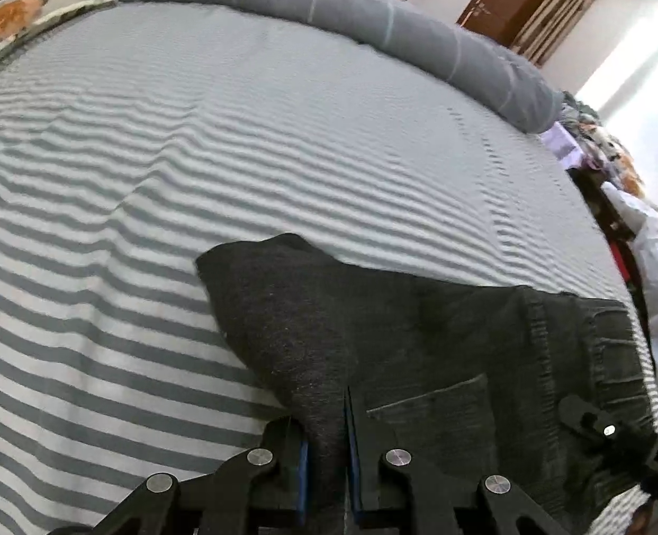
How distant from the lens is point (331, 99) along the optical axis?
0.399 metres

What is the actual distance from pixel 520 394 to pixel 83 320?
25.2 cm

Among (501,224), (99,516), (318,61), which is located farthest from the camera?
(318,61)

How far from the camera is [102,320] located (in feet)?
0.484

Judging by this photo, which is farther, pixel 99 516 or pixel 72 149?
pixel 72 149

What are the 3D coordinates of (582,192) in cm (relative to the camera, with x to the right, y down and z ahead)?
(163.7, -55.1, 160.9)

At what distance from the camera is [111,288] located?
0.522 ft

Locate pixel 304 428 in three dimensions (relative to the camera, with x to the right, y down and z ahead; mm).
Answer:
(-8, 49, 91)

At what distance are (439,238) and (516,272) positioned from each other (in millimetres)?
124

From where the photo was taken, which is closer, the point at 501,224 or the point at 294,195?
the point at 294,195

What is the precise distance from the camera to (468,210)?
1.207 feet

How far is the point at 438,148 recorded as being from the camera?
17.37 inches

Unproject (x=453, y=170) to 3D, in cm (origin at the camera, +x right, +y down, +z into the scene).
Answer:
(17.2, -13.9, 41.8)

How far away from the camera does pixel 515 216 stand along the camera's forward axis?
0.429 m

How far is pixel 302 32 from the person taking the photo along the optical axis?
0.594 metres

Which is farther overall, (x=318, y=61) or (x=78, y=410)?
(x=318, y=61)

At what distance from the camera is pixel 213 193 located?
0.229 m

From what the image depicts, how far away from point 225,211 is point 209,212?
0.012m

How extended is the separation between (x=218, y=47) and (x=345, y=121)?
0.843 ft

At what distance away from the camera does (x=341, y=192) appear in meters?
0.286

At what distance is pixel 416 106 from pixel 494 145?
0.216 m

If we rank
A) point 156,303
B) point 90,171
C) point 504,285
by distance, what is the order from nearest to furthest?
point 156,303 → point 90,171 → point 504,285

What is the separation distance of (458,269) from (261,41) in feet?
1.668
